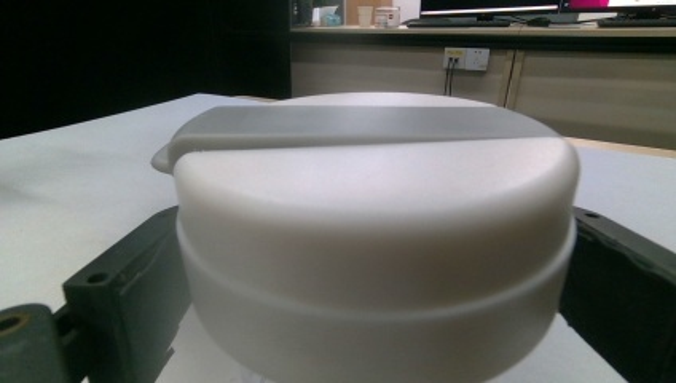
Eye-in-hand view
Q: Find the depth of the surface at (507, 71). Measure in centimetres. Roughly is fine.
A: I'd say 139cm.
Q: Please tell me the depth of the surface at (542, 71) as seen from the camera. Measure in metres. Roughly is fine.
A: Depth: 1.33m.
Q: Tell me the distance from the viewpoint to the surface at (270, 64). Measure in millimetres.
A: Its depth is about 1509mm.
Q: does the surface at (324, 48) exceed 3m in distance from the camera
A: Nope.
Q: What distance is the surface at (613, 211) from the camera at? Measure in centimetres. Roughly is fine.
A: Somewhere near 27cm.
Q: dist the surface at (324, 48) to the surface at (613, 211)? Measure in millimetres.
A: Somewhere around 1560mm.
